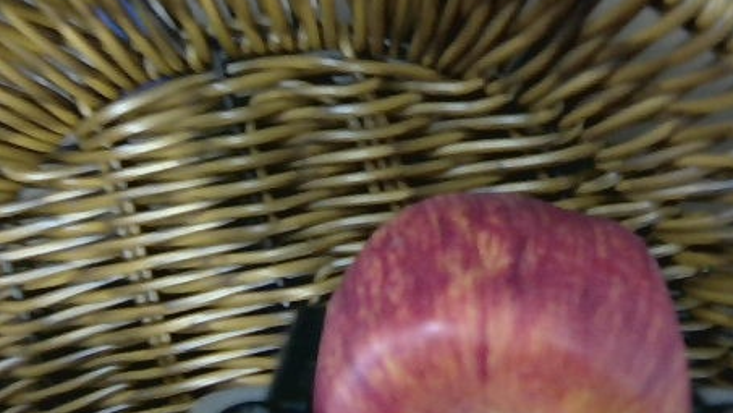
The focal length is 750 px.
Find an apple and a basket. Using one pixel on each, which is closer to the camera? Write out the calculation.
Apple: at (504, 347), depth ≈ 10.4 cm
Basket: at (162, 83), depth ≈ 17.3 cm
Depths: 10.4 < 17.3
Closer to the camera: apple
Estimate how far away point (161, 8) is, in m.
0.16
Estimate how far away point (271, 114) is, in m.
0.17
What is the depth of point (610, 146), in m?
0.17
